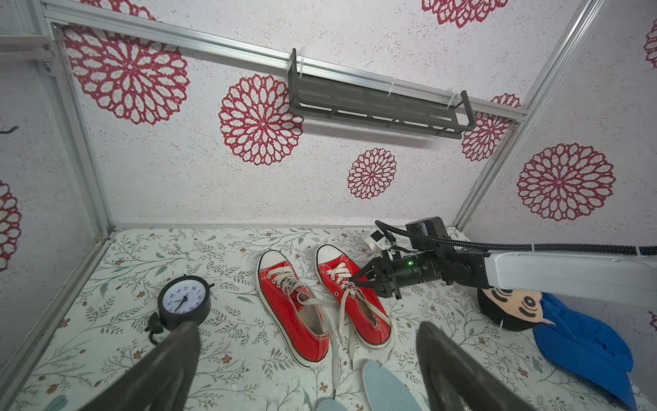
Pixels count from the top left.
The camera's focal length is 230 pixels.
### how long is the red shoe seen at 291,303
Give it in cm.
25.4 centimetres.

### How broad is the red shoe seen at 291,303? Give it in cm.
8.4 centimetres.

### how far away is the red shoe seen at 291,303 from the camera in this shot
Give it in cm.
43.6 centimetres.

